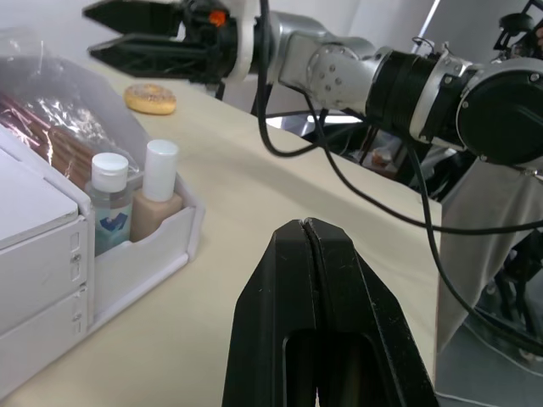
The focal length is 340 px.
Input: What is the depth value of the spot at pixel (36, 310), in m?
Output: 0.173m
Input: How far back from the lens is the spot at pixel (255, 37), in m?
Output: 0.272m
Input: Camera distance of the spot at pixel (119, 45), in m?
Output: 0.221m
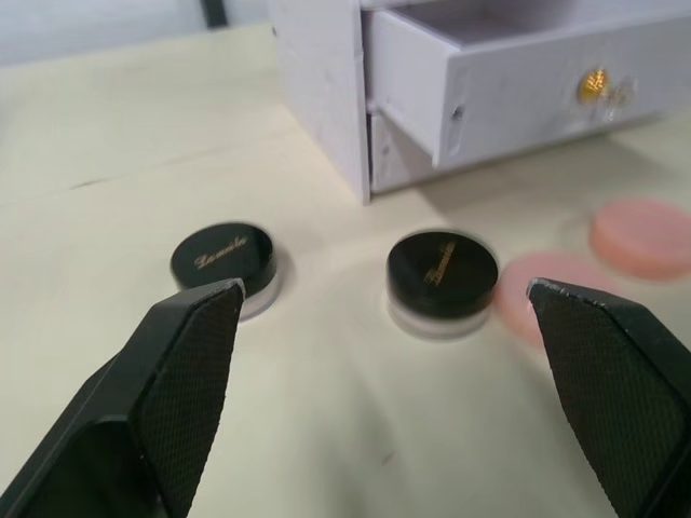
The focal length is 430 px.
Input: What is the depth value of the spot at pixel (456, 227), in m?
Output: 0.258m
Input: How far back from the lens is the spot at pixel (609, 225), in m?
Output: 0.232m
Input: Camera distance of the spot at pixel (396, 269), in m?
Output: 0.201m
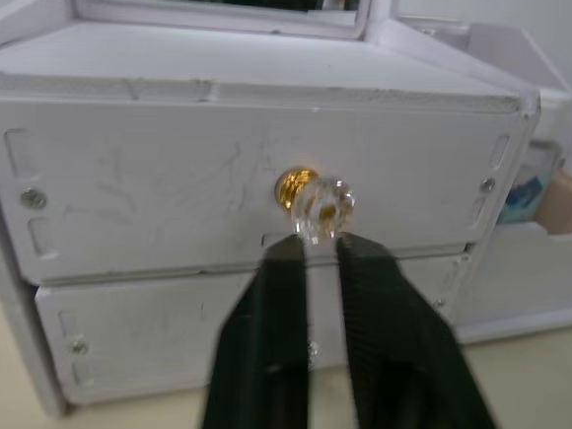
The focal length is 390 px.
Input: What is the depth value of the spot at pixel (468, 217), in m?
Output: 0.132m
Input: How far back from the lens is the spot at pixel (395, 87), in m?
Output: 0.110m
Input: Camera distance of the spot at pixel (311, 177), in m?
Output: 0.106m
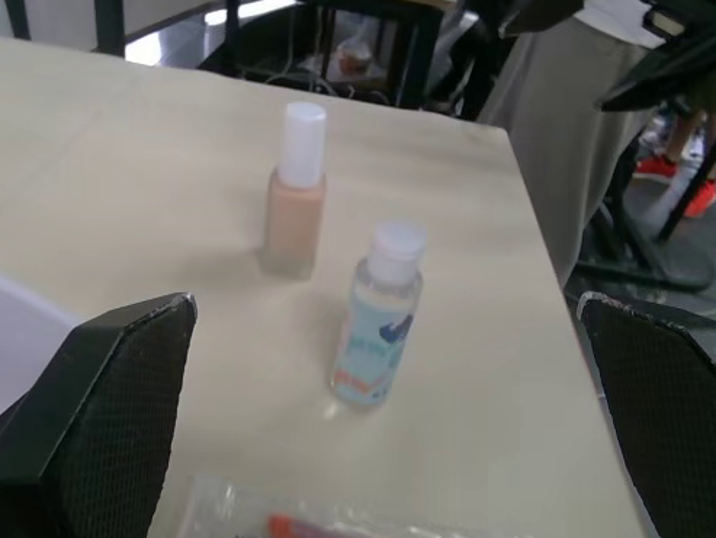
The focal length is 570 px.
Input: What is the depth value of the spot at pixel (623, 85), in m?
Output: 0.272m
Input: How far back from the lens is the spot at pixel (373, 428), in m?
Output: 0.297m
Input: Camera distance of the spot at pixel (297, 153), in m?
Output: 0.327m
